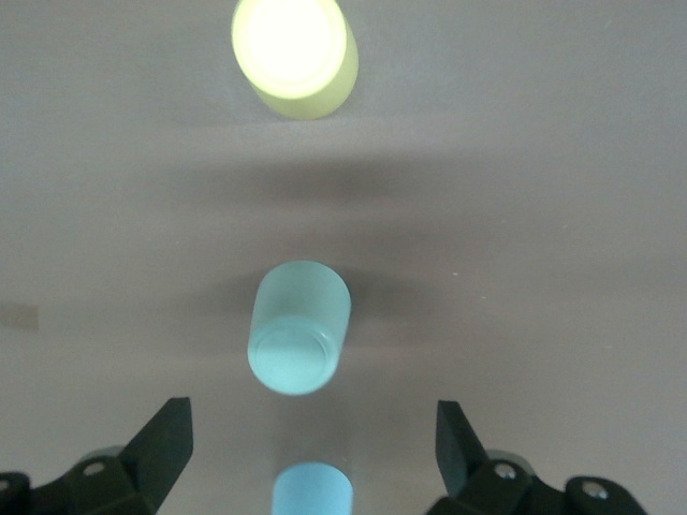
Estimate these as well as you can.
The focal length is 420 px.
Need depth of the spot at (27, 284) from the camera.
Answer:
About 32.5 cm
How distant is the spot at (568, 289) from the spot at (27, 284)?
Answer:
About 43.4 cm
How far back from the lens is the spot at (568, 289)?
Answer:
About 33.8 cm
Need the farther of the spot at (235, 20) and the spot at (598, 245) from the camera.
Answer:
The spot at (598, 245)
